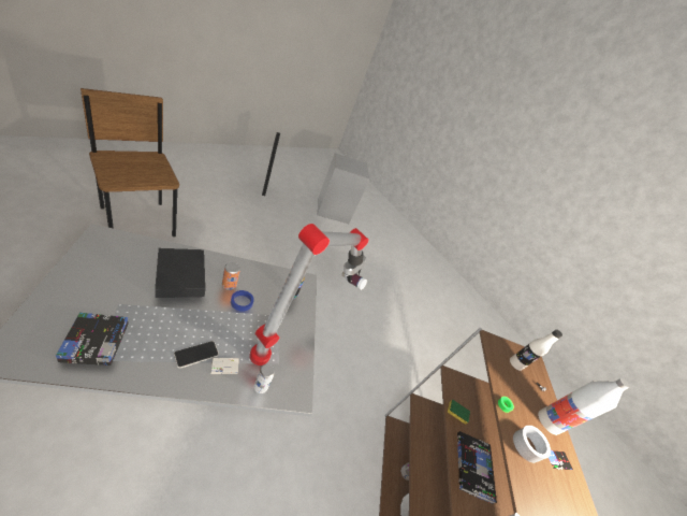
Between the surface at (209, 370) and the can at (231, 275), which is at greater depth? Tell me briefly.
the can at (231, 275)
Which is closer to the camera if you compare the phone at (195, 354) and the surface at (186, 270)? Answer in a sentence.
Pretty sure it's the phone at (195, 354).
Which is more close to camera, the box at (224, 366) or the surface at (355, 278)? Tell me briefly.
The box at (224, 366), it seems.
Between the surface at (85, 305) and the can at (231, 275), what's the distance? Roughly is fine. Answer in a sentence.
I get 53 centimeters.
Note to self: check how much farther the surface at (283, 493) is from the camera than the surface at (85, 305). Roughly is fine. Answer in a sentence.
It's 34 centimeters farther away.
